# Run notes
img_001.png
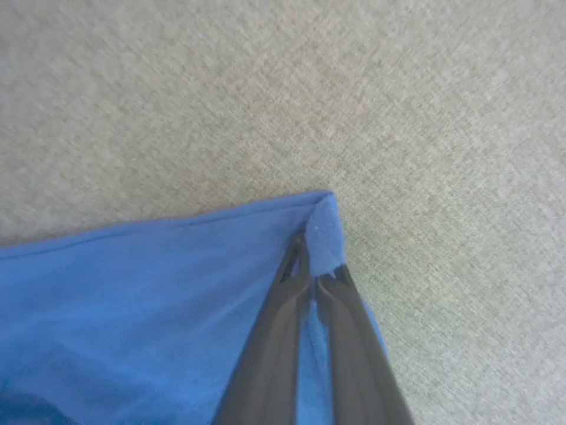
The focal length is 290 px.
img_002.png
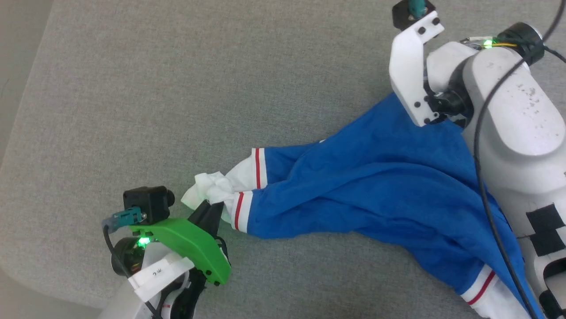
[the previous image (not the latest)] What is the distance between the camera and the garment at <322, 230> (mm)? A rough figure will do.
Roughly 90 millimetres
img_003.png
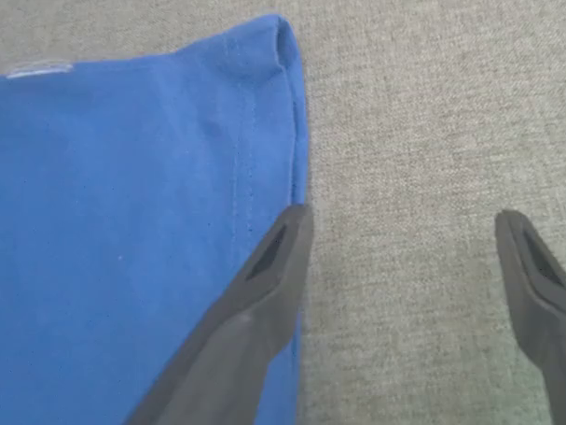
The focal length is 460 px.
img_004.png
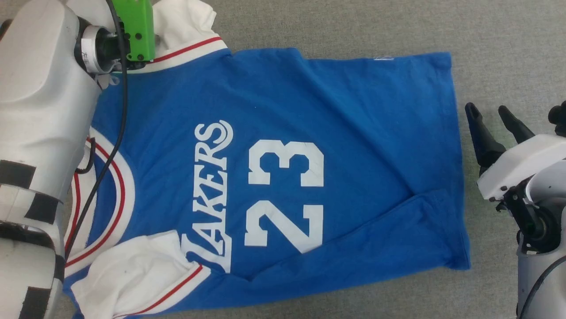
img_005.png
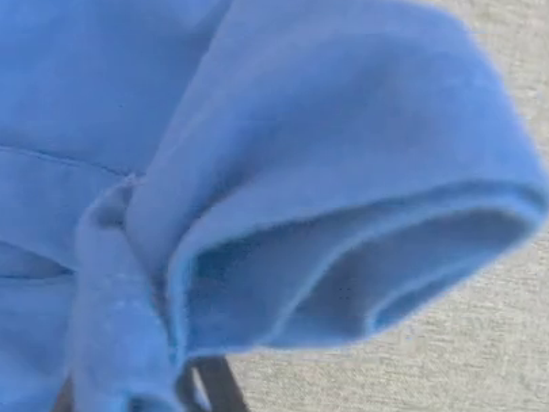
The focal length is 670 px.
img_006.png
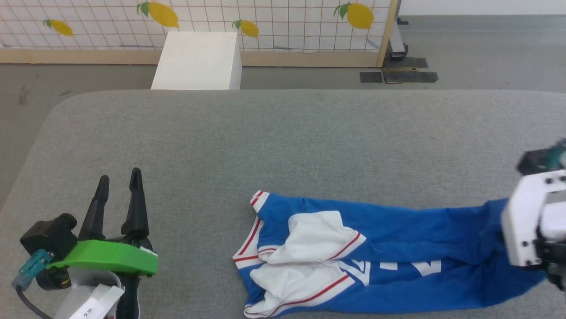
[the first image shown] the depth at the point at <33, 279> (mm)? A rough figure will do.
Roughly 89 millimetres
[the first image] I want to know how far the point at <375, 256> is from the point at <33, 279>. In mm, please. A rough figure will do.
Roughly 107 millimetres
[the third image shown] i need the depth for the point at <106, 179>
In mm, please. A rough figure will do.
Roughly 151 millimetres
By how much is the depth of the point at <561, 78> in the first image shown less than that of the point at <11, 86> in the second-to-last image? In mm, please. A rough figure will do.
79 millimetres
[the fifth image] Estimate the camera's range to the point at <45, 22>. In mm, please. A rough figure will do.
Roughly 171 millimetres
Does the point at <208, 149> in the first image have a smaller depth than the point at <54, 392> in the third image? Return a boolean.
True
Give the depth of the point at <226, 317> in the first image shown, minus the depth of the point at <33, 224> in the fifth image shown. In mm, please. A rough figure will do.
-79 millimetres
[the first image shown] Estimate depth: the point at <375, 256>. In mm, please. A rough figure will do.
Roughly 101 millimetres
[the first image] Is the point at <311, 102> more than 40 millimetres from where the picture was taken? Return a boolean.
True
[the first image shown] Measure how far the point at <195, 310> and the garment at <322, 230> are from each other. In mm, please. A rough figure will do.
Roughly 48 millimetres
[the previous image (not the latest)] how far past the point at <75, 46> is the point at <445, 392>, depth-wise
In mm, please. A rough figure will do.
Roughly 48 millimetres
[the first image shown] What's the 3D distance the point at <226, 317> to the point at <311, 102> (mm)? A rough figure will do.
Roughly 73 millimetres
